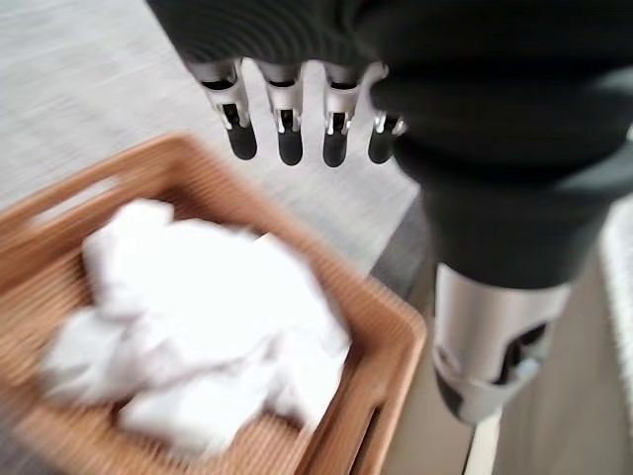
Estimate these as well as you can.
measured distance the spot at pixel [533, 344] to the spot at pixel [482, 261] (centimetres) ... 2.9
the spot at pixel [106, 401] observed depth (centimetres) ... 26.2
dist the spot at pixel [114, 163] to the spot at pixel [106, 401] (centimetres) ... 21.7
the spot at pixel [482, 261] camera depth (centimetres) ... 6.7
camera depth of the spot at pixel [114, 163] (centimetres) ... 30.1
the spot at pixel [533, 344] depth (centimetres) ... 7.7
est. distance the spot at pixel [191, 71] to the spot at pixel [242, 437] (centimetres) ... 31.5
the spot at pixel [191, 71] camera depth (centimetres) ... 10.3
